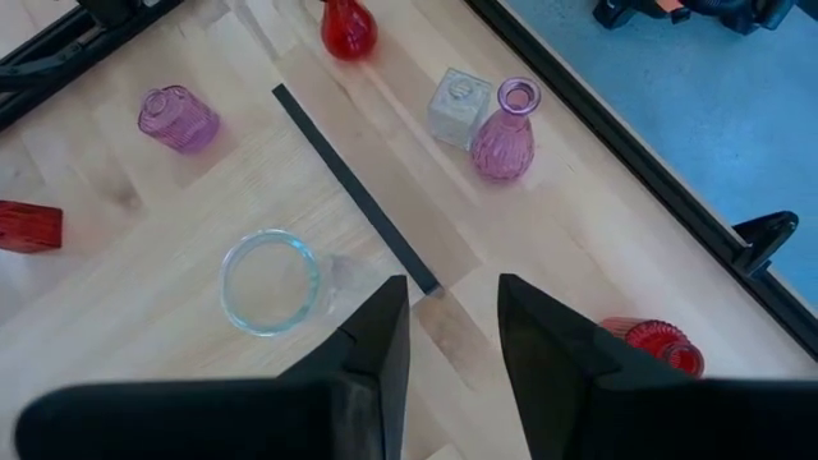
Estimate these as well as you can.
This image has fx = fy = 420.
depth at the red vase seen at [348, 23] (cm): 47.9
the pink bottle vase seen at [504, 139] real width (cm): 4.9
